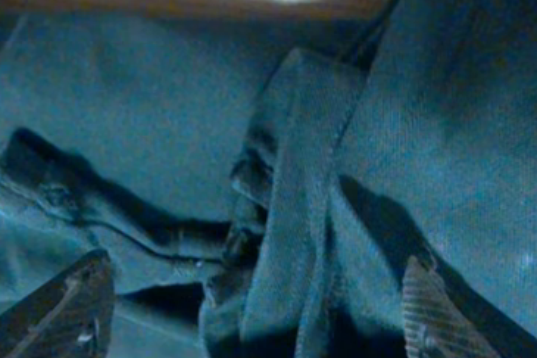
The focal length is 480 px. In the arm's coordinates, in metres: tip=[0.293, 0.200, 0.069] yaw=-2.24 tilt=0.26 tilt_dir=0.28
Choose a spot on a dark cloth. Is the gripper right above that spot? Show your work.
Dark cloth: pixel (261, 155)
Spot straight below the gripper: (287, 208)
Error right in the image ≈ -0.009 m
Error up in the image ≈ 0.012 m
Image right, in the arm's axes = (cos(yaw), sin(yaw)) = (cos(-2.24), sin(-2.24)) = (-0.620, -0.784)
Image up, in the arm's axes = (-sin(yaw), cos(yaw)) = (0.784, -0.620)
Move = error right * image right + error up * image up = -0.009 * (-0.620, -0.784) + 0.012 * (0.784, -0.620) = (0.015, 0.000) m
New position = tip + move = (0.293, 0.200) + (0.015, 0.000) = (0.308, 0.200) m
Distance to move = sqrt(0.015^2 + 0.000^2) = 0.015 m
Lined up (within 0.02 m)? 0.015 < 0.02, so yes
